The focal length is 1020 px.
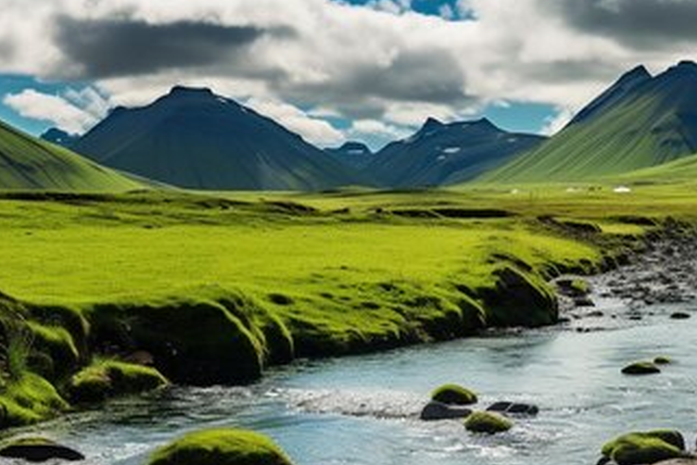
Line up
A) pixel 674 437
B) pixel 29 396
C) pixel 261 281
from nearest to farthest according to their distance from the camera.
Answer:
pixel 674 437
pixel 29 396
pixel 261 281

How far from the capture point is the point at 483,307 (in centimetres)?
7604

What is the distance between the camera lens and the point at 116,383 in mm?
48939

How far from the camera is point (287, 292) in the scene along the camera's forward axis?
69564 mm

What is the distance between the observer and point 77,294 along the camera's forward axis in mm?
58438

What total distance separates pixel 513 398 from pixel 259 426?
12.2 meters

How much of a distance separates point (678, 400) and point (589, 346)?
1846 cm

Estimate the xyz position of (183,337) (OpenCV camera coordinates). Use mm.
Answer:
(-8727, 5621, 54819)

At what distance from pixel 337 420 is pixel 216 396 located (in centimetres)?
841

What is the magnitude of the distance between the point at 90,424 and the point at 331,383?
13.8 metres

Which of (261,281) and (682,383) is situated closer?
(682,383)

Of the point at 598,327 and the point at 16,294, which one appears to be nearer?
the point at 16,294

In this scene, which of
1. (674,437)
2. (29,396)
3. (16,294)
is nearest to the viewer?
(674,437)

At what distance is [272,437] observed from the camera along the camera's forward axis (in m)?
39.5

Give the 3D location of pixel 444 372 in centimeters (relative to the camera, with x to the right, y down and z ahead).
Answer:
(520, 760, 5493)

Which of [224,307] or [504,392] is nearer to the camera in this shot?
[504,392]

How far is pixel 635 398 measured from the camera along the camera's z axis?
150 ft

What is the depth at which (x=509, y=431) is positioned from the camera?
39605mm

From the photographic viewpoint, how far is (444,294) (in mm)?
75176

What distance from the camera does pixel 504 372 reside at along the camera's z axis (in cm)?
5419

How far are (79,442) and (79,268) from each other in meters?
34.3

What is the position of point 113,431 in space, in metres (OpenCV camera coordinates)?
(-9.16, 7.82, 40.62)

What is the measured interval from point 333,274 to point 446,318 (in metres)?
11.4
